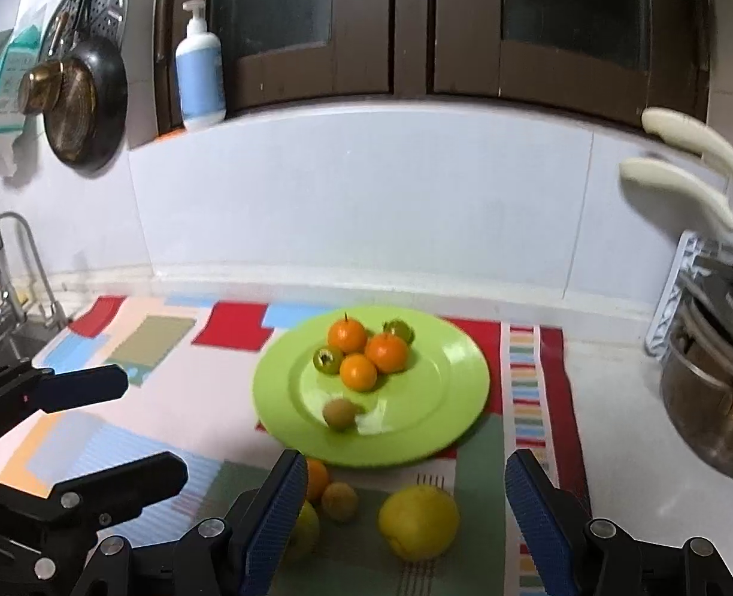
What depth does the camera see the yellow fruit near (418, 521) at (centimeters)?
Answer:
18.0 centimeters
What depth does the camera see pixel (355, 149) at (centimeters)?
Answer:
37.6 centimeters
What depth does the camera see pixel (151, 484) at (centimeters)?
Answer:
10.1 centimeters
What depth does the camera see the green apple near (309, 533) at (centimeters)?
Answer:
18.4 centimeters
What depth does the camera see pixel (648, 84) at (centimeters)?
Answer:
29.2 centimeters
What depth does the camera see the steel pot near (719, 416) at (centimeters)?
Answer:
19.8 centimeters
